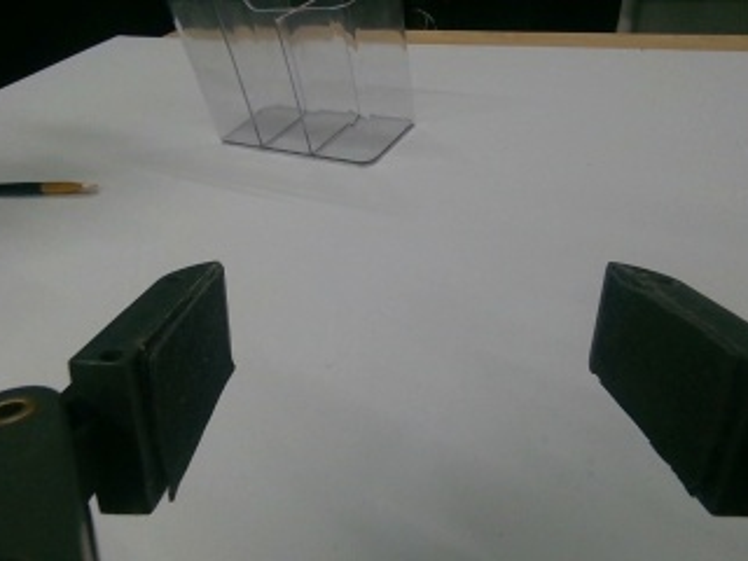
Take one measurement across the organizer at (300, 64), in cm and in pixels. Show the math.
Actual size ≈ 13.2 cm
Edge pixels: (199, 81), (407, 81)
Apparent size = 407 − 199 = 208 px
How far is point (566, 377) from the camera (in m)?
0.17
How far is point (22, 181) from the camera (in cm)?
35.8
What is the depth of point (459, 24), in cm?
178.1
